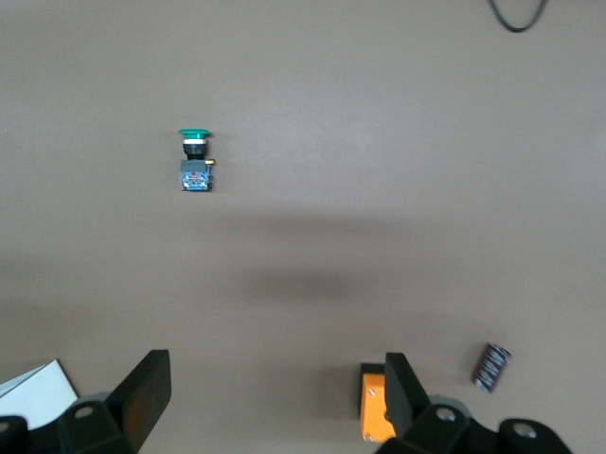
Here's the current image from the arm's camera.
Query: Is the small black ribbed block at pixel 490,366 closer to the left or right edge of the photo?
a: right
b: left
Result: a: right
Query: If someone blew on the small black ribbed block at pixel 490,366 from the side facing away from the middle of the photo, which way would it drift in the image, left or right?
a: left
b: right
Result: a: left
